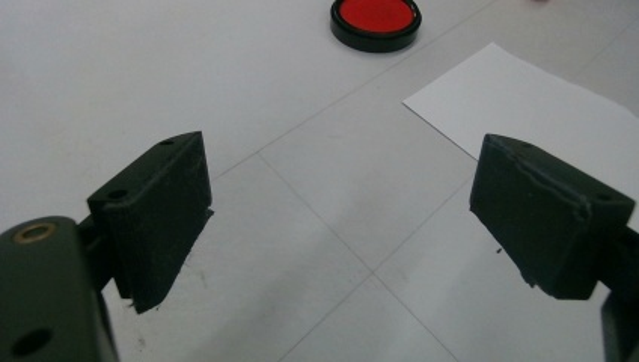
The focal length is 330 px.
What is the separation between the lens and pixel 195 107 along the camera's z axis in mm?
206

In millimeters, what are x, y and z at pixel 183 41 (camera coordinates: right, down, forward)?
(-101, -104, 241)

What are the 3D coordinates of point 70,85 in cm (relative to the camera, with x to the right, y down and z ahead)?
(-16.4, -6.3, 21.3)

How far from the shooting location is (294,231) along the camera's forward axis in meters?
0.164

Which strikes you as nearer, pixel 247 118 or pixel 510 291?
pixel 510 291

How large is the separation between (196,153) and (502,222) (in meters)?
0.085

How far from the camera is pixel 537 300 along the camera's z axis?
0.149 m

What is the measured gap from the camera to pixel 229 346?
0.135 metres

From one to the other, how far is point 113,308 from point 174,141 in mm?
97

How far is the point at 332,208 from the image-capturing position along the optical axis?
17.1 cm

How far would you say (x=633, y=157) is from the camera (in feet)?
0.637

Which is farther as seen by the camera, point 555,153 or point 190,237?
point 555,153

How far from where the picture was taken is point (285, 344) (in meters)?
0.136

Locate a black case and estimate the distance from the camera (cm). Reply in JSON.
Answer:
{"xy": [376, 20], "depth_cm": 24.2}

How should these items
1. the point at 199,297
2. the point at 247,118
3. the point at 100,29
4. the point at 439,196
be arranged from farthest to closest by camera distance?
1. the point at 100,29
2. the point at 247,118
3. the point at 439,196
4. the point at 199,297

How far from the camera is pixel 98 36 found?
0.792ft

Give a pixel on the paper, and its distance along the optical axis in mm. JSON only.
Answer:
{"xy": [528, 113], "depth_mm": 212}

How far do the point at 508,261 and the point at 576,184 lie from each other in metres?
0.105

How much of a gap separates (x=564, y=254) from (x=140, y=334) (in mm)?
152
